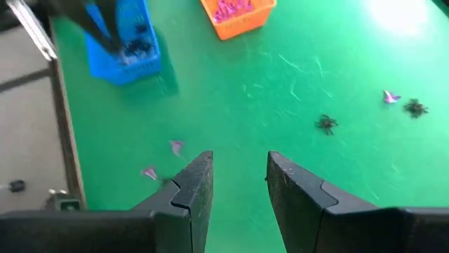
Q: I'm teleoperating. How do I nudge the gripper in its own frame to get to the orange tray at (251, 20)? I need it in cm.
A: right by 3.8, up by 8.6, forward by 34.1
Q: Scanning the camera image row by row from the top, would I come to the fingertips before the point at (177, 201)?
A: yes
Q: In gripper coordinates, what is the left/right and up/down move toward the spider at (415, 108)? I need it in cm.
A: right by 29.6, down by 4.6
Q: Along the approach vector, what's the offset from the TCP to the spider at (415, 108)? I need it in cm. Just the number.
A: 25.3
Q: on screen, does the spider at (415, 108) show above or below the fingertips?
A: above
